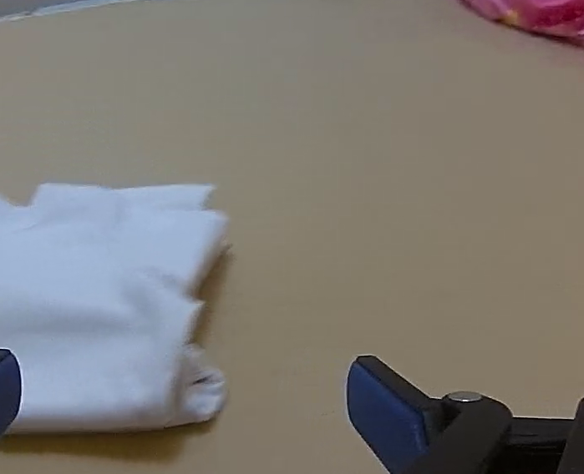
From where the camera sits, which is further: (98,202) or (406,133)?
(406,133)

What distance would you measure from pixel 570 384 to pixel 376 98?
0.520 metres

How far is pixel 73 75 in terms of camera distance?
39.36 inches

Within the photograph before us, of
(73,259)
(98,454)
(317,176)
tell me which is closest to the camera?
(98,454)

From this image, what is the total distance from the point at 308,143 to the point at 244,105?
15.0 cm

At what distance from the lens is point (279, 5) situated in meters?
1.349

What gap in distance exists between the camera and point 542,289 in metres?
0.461

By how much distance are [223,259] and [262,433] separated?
0.186 m

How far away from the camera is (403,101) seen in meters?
0.804

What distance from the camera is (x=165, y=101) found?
0.844 metres

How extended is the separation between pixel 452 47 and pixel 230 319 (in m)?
0.752

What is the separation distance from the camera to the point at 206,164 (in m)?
0.665

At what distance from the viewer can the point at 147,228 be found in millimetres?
480

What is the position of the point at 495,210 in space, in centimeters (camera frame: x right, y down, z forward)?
(18.9, -2.3, 56.3)

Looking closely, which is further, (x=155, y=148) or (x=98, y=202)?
(x=155, y=148)

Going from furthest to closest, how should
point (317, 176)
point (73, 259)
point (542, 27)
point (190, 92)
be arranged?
1. point (542, 27)
2. point (190, 92)
3. point (317, 176)
4. point (73, 259)

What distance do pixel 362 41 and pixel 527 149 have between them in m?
0.475

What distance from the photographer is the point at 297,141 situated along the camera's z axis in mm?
707

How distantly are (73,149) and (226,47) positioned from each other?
0.434 metres

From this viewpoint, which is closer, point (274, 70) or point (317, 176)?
point (317, 176)

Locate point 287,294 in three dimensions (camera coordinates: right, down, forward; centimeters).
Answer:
(-0.3, 4.3, 46.9)

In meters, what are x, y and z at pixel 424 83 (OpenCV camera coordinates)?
(0.190, -0.212, 0.857)

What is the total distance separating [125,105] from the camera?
838mm
